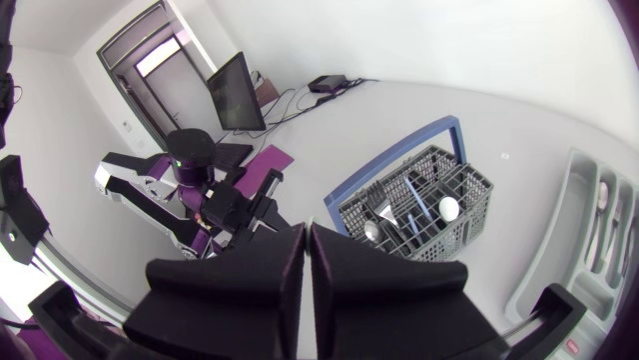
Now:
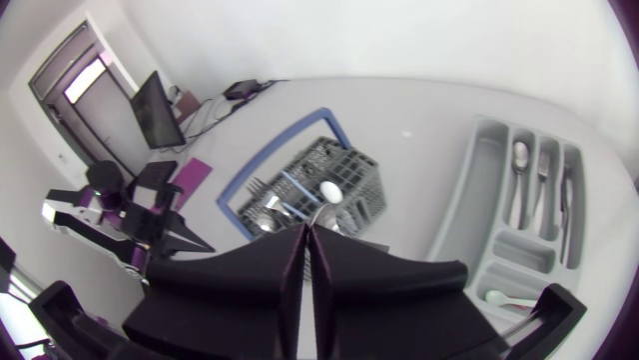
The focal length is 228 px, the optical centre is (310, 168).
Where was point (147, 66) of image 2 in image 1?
[226, 49]
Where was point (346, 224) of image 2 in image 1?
[449, 245]
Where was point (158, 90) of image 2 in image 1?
[242, 71]
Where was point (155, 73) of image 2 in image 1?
[240, 54]
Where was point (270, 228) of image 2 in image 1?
[372, 236]
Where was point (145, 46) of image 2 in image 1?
[224, 30]
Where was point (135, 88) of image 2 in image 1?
[213, 68]
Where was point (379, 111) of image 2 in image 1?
[478, 127]
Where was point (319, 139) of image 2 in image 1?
[431, 148]
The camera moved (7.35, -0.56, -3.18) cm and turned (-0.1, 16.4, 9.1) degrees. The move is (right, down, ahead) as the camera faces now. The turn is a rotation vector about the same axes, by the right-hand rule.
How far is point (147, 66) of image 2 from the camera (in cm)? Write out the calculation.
Match in image 1: (226, 49)
Lens distortion: too large to triangulate
Depth by eye ≈ 205.4 cm
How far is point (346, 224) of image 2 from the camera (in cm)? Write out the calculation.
Match in image 1: (449, 245)
Lens distortion: too large to triangulate
Depth by eye ≈ 35.0 cm
